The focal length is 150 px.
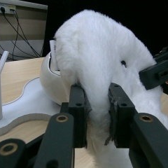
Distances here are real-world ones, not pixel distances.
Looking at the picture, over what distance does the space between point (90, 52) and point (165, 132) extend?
0.206 ft

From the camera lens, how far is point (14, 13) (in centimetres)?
148.5

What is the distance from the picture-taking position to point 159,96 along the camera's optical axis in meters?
0.176

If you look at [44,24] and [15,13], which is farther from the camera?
[44,24]

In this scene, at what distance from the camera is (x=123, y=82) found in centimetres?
14.2

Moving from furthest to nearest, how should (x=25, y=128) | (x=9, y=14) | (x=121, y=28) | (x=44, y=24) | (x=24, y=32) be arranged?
(x=44, y=24)
(x=24, y=32)
(x=9, y=14)
(x=25, y=128)
(x=121, y=28)

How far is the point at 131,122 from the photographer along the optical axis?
7.8 centimetres

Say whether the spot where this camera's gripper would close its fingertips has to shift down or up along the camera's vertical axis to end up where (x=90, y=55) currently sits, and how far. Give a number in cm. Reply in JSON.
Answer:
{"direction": "up", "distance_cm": 2.6}

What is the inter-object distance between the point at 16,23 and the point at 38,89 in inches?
58.44

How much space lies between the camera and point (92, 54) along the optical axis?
99 millimetres

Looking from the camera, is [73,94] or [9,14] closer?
[73,94]

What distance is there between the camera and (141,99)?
0.161 m

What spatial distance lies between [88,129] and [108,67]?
0.154 ft

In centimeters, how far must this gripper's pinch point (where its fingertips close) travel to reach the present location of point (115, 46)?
5.0

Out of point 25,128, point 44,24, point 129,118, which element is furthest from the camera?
point 44,24

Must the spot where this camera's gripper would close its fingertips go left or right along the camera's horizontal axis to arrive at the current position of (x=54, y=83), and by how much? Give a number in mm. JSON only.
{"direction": "left", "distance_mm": 58}

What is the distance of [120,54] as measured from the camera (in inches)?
5.69

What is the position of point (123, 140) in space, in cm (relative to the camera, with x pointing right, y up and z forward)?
(2.2, -3.1, 8.3)

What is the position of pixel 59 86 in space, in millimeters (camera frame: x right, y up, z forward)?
(-40, -4, 254)

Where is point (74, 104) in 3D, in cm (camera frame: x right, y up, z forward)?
(-0.5, -1.1, 7.9)

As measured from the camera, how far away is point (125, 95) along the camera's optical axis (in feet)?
0.293

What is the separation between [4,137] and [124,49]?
215mm

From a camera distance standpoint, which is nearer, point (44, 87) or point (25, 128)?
point (25, 128)

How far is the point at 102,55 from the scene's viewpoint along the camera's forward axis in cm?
10.6

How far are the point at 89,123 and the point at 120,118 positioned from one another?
0.077 feet

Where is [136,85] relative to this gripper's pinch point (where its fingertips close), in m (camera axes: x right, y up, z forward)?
(0.046, 0.006, 0.047)

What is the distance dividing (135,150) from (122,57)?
0.312 ft
